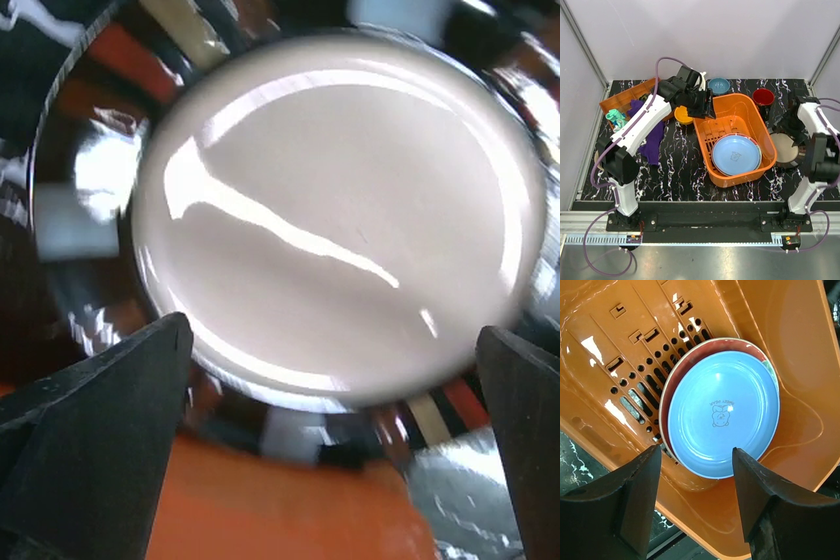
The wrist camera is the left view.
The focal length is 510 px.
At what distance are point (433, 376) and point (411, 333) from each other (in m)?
0.027

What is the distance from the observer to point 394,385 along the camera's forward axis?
0.240m

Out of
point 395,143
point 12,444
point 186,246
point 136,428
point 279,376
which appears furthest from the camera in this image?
point 279,376

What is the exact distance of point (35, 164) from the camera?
0.204 meters

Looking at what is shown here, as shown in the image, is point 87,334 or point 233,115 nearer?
point 233,115

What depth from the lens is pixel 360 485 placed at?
26.3cm

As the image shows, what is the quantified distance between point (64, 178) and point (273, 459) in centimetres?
16.0

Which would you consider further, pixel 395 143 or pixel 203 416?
pixel 203 416

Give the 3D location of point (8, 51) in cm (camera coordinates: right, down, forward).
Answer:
(-9.2, -7.8, 18.2)

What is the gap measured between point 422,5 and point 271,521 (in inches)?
8.33

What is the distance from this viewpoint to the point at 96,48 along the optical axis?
179 millimetres

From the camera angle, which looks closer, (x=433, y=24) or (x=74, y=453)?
(x=74, y=453)

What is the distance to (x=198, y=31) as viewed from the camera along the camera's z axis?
0.567 ft

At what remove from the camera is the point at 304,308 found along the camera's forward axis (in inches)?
8.84

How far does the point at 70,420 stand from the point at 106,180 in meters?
0.136

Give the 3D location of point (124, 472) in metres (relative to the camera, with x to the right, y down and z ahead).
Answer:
(-0.032, 0.040, 0.110)

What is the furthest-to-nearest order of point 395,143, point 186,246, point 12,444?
point 186,246
point 395,143
point 12,444

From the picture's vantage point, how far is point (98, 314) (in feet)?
0.797

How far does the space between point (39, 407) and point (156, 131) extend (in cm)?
12.9

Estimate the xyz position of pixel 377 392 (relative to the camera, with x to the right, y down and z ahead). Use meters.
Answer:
(0.047, 0.054, 0.242)

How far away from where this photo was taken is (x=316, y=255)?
212 mm

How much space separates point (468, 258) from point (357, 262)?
1.83 inches

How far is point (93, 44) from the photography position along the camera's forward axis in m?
0.178
